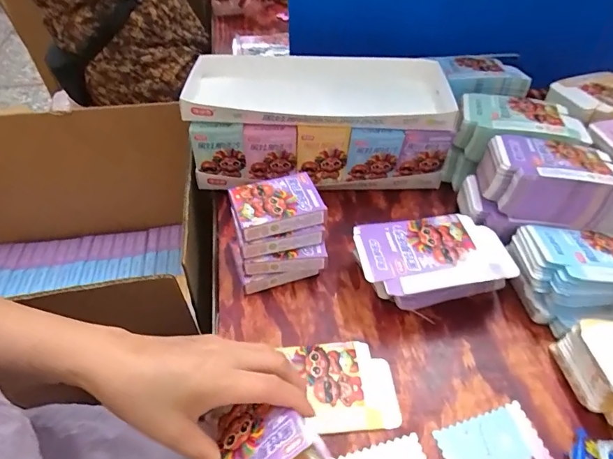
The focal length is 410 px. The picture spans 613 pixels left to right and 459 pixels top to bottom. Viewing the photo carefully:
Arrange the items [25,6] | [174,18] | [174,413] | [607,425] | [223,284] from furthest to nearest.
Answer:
[25,6]
[174,18]
[223,284]
[607,425]
[174,413]

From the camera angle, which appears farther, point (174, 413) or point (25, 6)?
point (25, 6)

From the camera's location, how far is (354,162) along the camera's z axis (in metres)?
0.54

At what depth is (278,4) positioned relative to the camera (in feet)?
3.29

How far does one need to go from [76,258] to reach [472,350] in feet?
2.35

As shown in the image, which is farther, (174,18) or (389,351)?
(174,18)

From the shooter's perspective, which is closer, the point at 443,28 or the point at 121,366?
the point at 121,366

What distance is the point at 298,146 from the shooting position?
1.715 ft

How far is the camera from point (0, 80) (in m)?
2.03

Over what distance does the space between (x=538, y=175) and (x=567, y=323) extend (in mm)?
155

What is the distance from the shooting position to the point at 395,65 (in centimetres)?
57.3

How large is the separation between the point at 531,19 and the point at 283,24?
611 millimetres

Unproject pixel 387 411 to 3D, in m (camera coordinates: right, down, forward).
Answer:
(0.073, 0.165, 0.375)

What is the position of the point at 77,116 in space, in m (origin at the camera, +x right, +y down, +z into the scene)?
(-0.438, -0.216, 0.794)

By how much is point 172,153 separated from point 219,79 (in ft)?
0.83

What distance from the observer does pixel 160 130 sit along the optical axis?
30.21 inches

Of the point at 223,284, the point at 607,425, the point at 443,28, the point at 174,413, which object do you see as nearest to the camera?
the point at 174,413

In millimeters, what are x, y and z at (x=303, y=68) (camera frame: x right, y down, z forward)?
(-5, -231, 593)

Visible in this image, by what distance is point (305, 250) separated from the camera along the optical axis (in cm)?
44.9

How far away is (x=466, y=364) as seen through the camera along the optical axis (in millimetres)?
410

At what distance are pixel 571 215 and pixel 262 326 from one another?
357 millimetres

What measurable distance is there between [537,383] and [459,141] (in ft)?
1.01

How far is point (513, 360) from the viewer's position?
0.41m
